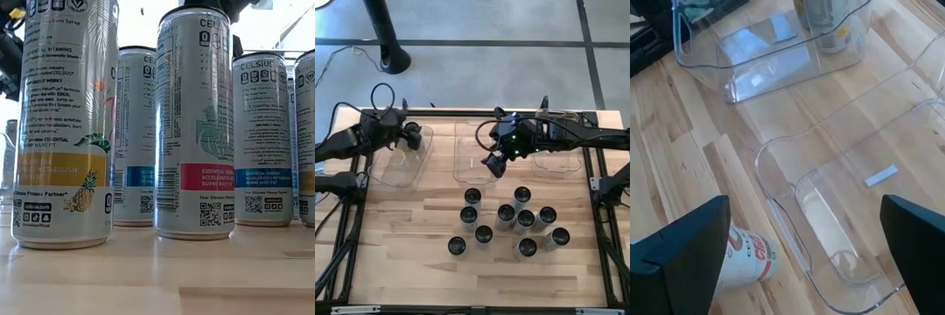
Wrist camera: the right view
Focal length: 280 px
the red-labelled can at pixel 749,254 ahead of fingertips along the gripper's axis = 4in
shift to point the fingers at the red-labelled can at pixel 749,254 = left: 2in, then down: 5in
